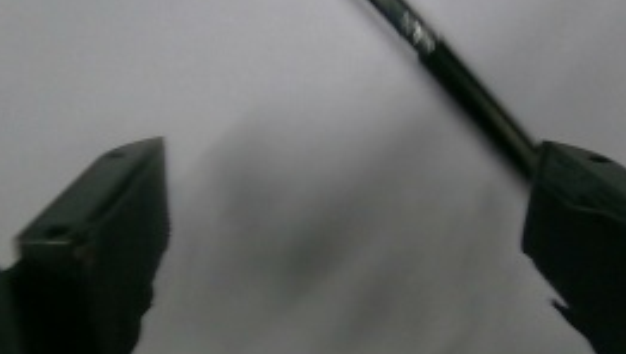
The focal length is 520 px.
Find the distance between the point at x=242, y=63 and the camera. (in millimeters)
Approx. 123 mm

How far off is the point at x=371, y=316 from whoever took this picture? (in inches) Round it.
Approx. 5 in

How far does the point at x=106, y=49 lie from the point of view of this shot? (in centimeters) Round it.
Approx. 12 cm

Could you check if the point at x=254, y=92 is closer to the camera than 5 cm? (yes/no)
No

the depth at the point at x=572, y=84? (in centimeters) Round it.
Approx. 13 cm

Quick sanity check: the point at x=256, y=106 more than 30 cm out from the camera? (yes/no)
No

